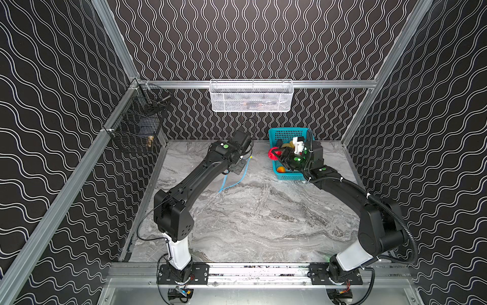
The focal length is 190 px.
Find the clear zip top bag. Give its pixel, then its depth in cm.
(232, 179), 106.1 cm
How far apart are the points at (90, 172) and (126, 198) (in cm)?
28.7
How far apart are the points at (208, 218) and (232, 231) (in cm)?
13.5
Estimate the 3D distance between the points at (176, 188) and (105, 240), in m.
0.514
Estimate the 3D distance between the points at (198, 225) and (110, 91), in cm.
68.3
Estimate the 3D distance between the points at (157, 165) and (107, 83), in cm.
52.9
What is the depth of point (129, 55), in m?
0.851
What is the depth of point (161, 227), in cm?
50.4
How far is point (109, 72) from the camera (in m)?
0.769
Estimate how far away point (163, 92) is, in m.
1.008
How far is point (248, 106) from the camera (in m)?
0.910
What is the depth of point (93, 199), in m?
0.684
